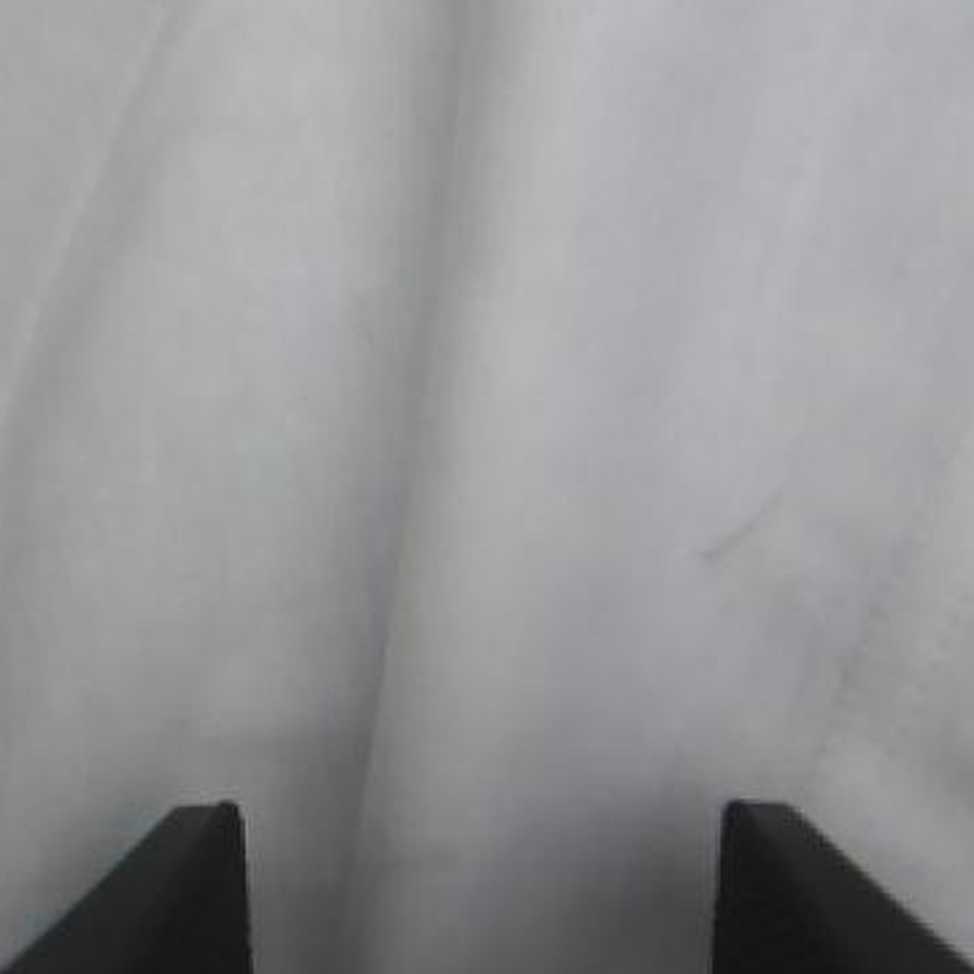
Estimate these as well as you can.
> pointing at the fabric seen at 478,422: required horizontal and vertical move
0.001 metres right / 0.039 metres up
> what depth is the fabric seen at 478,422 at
0.128 metres
